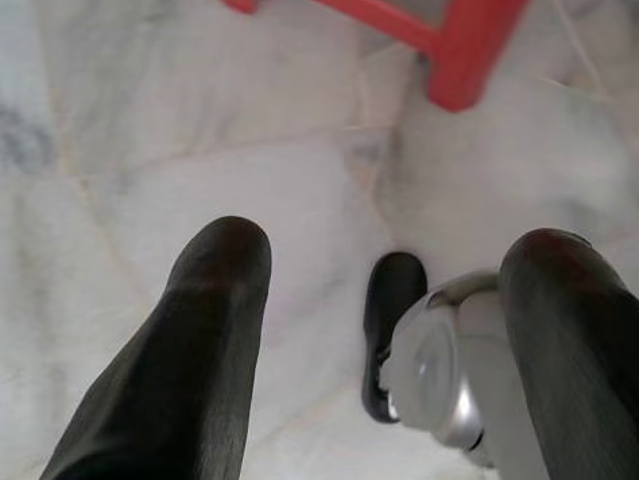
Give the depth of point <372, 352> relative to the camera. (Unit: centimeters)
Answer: 61.3 cm, roughly.
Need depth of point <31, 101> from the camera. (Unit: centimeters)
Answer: Maybe 67.2 cm.
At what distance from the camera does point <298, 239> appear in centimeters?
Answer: 65.2 cm from the camera.
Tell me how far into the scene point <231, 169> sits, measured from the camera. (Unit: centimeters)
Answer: I'd say 65.7 cm.
